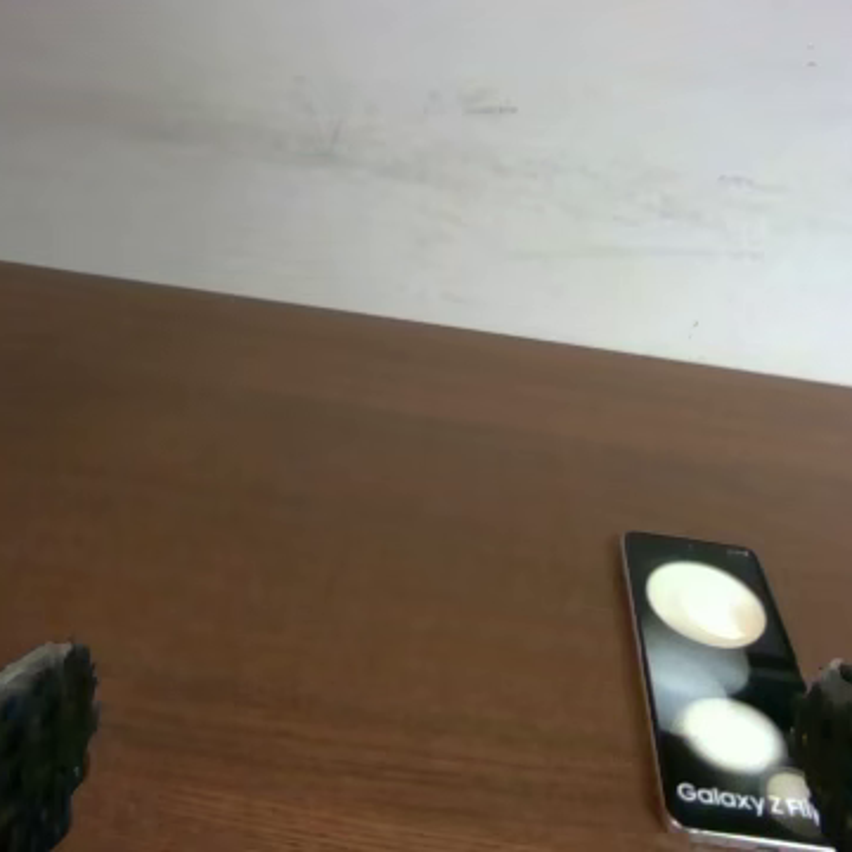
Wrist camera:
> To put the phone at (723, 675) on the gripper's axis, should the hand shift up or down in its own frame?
down
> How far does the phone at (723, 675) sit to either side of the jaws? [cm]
11.1cm to the right
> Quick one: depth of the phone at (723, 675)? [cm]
32.8cm
